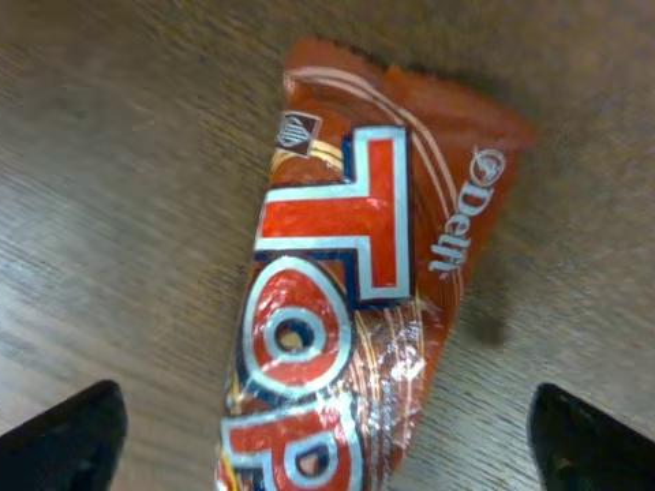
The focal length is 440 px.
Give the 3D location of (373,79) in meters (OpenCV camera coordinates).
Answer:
(0.010, -0.035, 0.094)

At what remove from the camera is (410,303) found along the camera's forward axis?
94mm

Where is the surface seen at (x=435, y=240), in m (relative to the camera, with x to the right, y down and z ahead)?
(0.023, -0.001, 0.094)

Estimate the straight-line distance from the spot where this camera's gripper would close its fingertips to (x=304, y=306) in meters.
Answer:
0.022

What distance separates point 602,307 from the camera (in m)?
0.109

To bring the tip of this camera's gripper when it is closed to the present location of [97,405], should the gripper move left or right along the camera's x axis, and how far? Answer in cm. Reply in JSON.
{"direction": "left", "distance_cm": 4.4}

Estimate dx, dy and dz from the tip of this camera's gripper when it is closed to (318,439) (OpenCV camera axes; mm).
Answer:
(-1, 8, 2)

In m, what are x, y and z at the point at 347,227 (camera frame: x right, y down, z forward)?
(0.004, -0.004, 0.092)

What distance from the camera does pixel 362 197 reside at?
91 mm

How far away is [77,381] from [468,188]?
115mm

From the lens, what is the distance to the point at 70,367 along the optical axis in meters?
0.121

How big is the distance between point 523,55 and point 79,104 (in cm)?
10.3

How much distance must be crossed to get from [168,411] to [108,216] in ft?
0.184

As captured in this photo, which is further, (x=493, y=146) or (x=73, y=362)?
(x=73, y=362)

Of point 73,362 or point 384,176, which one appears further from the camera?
point 73,362

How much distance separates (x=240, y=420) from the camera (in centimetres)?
10.0

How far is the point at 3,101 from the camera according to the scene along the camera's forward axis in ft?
0.349

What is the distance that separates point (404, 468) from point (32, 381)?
0.351ft

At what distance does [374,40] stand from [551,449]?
3.65 inches

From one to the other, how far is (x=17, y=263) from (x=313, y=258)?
0.270 feet

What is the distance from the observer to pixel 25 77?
0.343ft

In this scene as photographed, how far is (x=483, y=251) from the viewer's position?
0.354 ft

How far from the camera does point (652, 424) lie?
0.115 m

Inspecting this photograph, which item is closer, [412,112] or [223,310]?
[412,112]

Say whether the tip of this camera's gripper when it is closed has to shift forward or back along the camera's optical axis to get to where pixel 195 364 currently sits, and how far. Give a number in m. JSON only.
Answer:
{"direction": "forward", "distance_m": 0.024}
